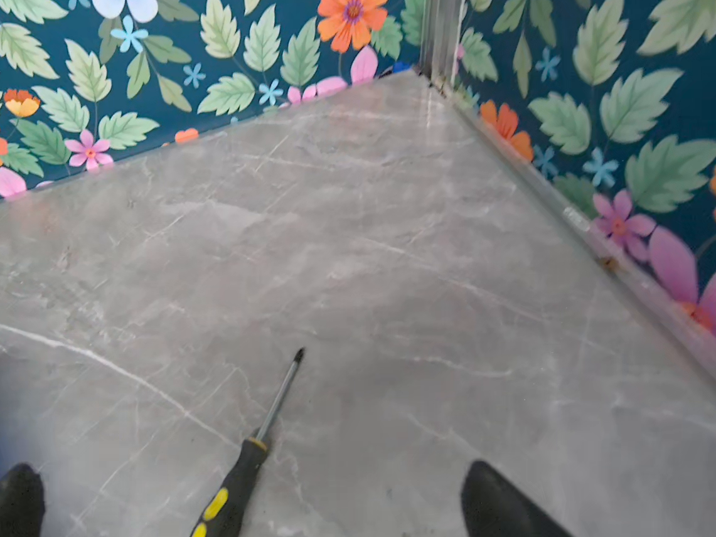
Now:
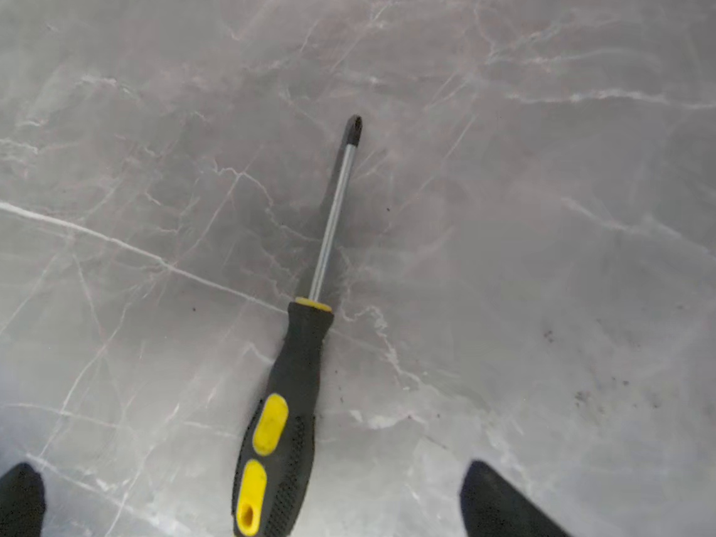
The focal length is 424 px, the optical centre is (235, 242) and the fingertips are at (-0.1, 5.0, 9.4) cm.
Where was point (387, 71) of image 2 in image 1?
[321, 329]
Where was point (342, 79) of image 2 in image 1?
[298, 329]
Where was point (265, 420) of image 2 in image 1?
[214, 502]
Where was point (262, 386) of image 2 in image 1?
[218, 488]
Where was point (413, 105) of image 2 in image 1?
[332, 347]
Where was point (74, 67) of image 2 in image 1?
[166, 299]
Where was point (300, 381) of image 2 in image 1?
[238, 481]
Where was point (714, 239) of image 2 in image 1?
[487, 449]
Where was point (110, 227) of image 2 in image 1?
[160, 385]
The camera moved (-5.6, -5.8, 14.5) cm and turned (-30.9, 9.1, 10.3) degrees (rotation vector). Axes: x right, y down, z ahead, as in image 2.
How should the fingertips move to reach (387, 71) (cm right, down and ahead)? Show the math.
Match in image 1: (321, 329)
Lens distortion: small
Corrected for the turn = (321, 329) rotated by (30.9, -9.1, -10.3) degrees = (247, 83)
Shift in x = 247 - 387 = -140 px
Pixels from centre = 247 - 235 = 12 px
Depth = (focal length × move right - pixels from centre × move ahead) / shift = (424 × (-5.6) - 12 × 14.5) / (-140) = (-2374.4 - 174) / (-140) = -2548.4 / (-140) = 18.2 cm
Right of the camera ≈ 6.5 cm
Down from the camera ≈ -6.9 cm
From the fingertips = (right, down, depth) - fingertips = (6.5, -6.9, 18.2) - (-0.1, 5.0, 9.4) = (6.6, -11.9, 8.8) cm
Is that point where the fingertips would close? no
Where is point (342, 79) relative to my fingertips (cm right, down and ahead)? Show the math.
Match in image 1: (298, 329)
Lens distortion: small
Corrected for the turn = (298, 329) rotated by (30.9, -9.1, -10.3) degrees = (224, 88)
Shift in x = 224 - 342 = -118 px
Pixels from centre = 224 - 235 = -11 px
Depth = (focal length × move right - pixels from centre × move ahead) / shift = (424 × (-5.6) - (-11) × 14.5) / (-118) = (-2374.4 - (-159.5)) / (-118) = -2214.9 / (-118) = 18.8 cm
Right of the camera ≈ 4.7 cm
Down from the camera ≈ -6.7 cm
From the fingertips = (right, down, depth) - fingertips = (4.7, -6.7, 18.8) - (-0.1, 5.0, 9.4) = (4.8, -11.7, 9.4) cm
Is that point where the fingertips would close? no
